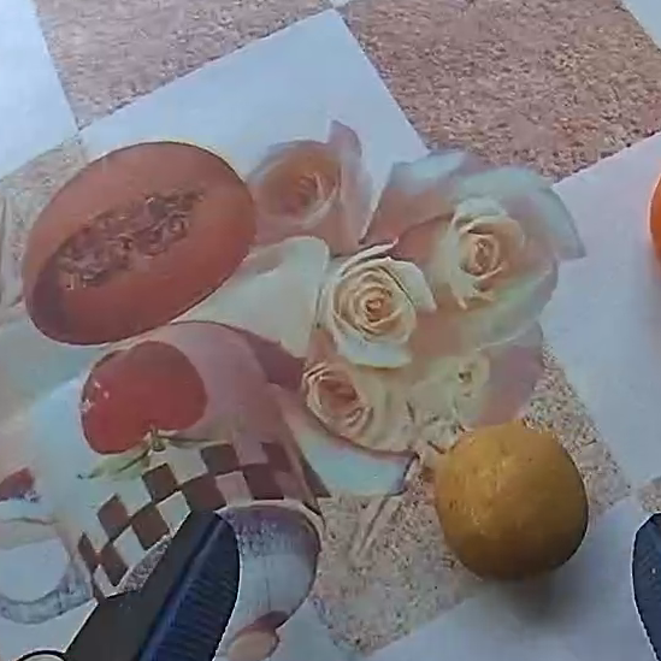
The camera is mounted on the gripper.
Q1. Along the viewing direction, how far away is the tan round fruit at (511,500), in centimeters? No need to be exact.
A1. 12 centimeters

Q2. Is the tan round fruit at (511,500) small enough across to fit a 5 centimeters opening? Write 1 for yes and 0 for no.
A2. 1

